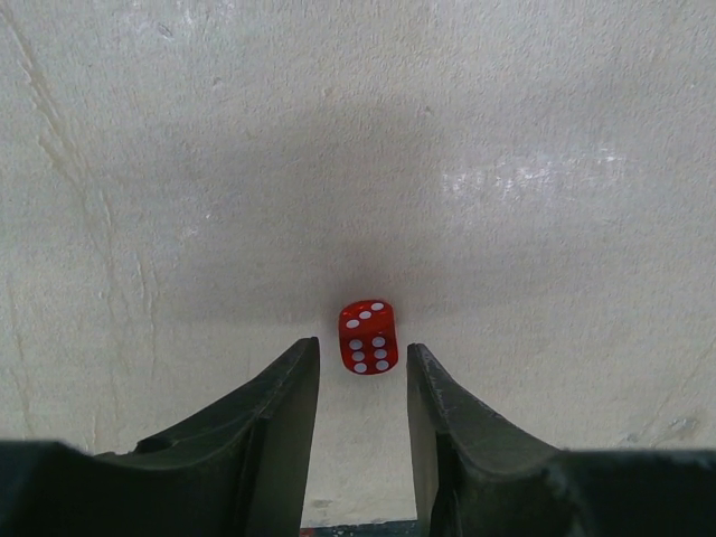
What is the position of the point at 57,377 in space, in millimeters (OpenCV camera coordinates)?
(-107, 39, 178)

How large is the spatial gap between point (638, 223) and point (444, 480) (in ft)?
0.390

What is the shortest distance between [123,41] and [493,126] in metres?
0.096

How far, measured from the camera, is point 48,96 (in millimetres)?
127

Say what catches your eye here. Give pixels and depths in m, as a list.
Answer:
- small red die (367, 336): 0.152 m

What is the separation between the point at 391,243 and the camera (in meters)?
0.148

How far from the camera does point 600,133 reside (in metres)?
0.129

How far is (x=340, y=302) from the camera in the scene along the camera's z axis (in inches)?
6.26

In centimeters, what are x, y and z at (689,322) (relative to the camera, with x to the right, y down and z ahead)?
(11.6, 1.9, 16.2)

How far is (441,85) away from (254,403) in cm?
8.9

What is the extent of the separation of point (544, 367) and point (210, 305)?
119 mm

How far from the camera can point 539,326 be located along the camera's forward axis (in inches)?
6.43

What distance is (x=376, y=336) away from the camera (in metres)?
0.152

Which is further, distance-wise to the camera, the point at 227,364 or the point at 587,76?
the point at 227,364

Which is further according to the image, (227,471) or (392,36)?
(392,36)

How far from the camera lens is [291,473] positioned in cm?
10.3

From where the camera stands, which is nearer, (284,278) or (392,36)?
(392,36)

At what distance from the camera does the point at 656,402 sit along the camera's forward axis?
182 millimetres
